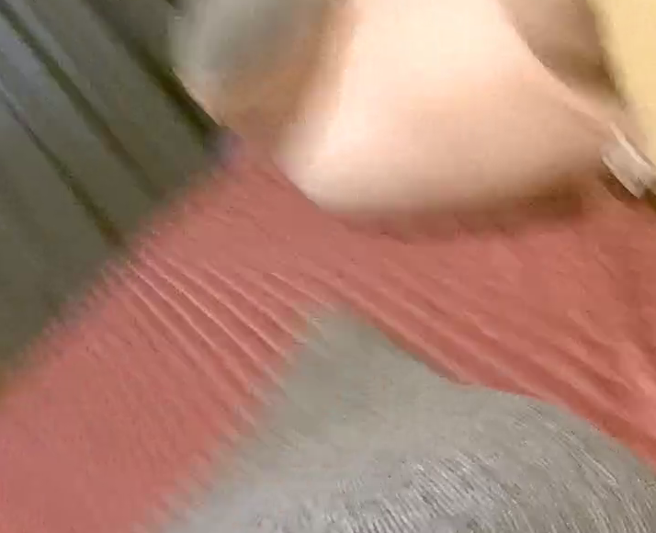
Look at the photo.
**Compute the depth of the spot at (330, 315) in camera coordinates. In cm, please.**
36.4 cm

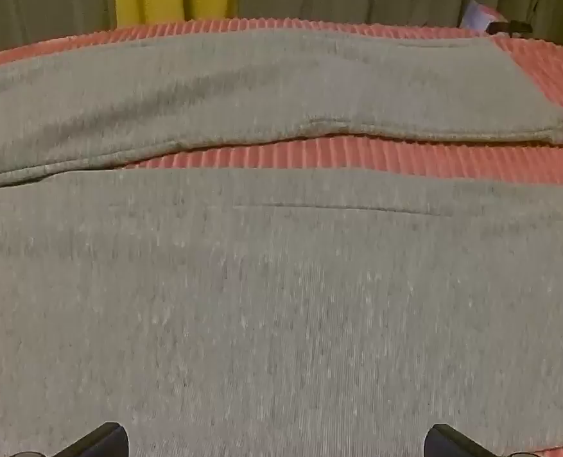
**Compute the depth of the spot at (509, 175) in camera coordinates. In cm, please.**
43.2 cm

